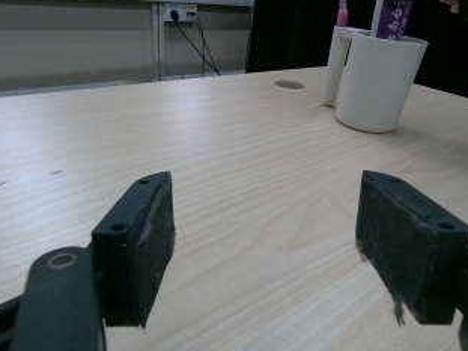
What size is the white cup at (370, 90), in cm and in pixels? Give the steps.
Real size ≈ 9.3 cm
Opposite edges: (363, 131), (379, 40)
Size in pixels = √((379 - 363)² + (131 - 40)²) = 92 px
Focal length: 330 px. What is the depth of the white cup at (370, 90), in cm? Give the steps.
Distance from the camera = focal length × real size / size in pixels = 330 × 9.3 / 92 = 33.4 cm
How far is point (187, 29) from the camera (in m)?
1.59
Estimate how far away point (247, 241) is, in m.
0.19
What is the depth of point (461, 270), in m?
0.07
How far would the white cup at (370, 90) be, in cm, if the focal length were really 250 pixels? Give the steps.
Distance from the camera = focal length × real size / size in pixels = 250 × 9.3 / 92 = 25.3 cm
